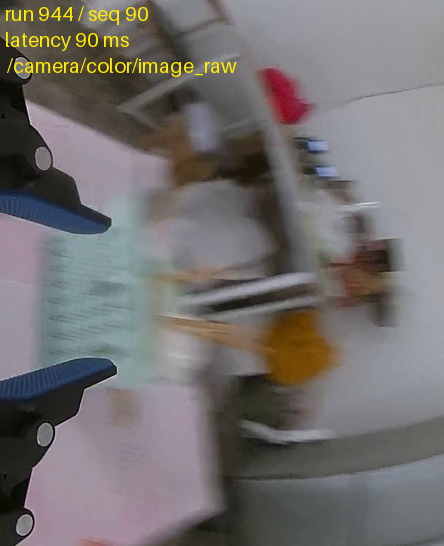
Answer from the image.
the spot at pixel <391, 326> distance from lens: 192cm
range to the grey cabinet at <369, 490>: 127cm
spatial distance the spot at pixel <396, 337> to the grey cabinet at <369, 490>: 101cm
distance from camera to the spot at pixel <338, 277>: 170cm
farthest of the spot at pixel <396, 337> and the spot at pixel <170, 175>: the spot at pixel <396, 337>
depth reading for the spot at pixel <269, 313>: 184cm
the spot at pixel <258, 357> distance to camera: 177cm
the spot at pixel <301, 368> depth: 175cm
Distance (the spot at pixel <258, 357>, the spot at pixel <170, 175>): 109cm
